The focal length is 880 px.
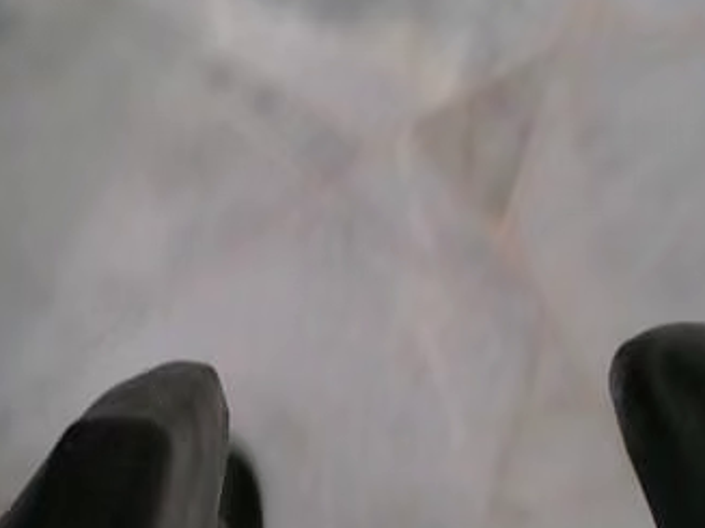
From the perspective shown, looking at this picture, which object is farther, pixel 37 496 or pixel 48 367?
pixel 48 367

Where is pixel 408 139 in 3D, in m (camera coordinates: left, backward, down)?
(-0.041, -0.665, -0.092)

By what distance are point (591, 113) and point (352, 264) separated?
216mm

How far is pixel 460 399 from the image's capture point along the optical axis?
0.633 metres

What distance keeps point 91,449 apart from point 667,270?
2.113ft

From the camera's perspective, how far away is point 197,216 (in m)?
0.651

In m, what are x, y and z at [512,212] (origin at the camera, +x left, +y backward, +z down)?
(-0.117, -0.658, -0.037)

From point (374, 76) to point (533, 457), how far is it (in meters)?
0.306

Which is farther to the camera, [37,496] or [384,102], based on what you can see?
[384,102]

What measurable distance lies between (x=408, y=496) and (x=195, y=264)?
0.232 metres

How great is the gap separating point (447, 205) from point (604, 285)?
5.05 inches

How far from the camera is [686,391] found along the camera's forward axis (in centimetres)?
8.7

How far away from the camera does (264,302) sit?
2.104ft

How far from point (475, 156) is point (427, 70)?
0.076m

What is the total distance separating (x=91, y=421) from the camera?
0.237 feet

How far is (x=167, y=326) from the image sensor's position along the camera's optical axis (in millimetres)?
636

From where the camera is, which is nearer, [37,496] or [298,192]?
[37,496]

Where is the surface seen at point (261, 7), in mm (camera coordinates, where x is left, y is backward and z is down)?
(69, -675, -194)

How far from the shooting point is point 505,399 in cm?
63.5

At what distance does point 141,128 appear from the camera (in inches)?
26.11

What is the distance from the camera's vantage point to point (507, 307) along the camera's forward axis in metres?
0.644
